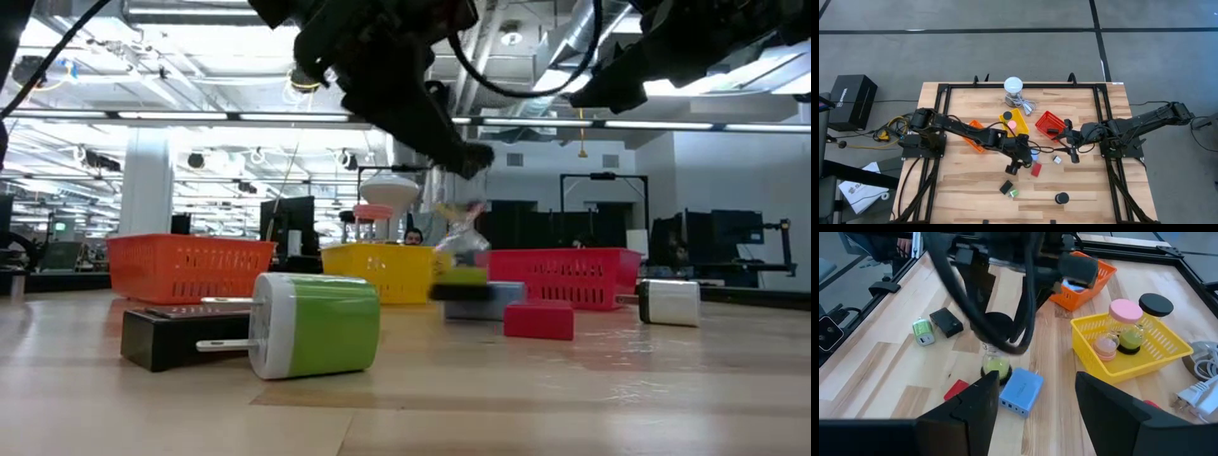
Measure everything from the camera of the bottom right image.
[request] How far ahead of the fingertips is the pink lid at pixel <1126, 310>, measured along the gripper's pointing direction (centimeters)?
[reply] It's 18 centimeters.
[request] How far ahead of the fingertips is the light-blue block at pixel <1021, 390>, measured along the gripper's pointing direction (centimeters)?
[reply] It's 14 centimeters.
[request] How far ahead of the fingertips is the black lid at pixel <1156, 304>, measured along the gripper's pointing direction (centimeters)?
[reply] It's 20 centimeters.
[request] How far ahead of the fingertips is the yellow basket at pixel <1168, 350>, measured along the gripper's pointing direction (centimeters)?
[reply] It's 21 centimeters.
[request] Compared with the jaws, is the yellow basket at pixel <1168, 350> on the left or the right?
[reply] The answer is right.
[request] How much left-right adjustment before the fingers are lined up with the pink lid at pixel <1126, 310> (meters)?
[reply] It's 0.14 meters right.
